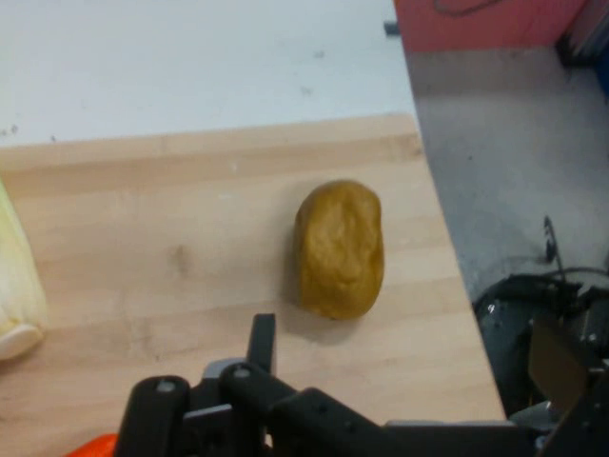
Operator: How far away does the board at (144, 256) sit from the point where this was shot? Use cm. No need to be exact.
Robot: about 39 cm
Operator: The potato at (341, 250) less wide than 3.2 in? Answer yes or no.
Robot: yes
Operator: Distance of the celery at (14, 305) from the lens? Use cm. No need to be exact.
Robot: about 33 cm
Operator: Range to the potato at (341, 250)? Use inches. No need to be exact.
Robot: about 14 in
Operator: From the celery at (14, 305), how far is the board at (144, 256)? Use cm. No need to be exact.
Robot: about 8 cm
